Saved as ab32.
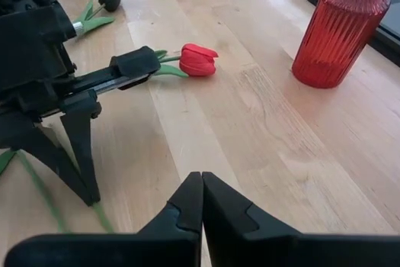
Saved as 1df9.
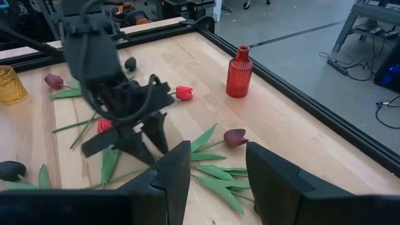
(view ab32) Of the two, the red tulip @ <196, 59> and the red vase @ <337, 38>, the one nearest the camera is the red vase.
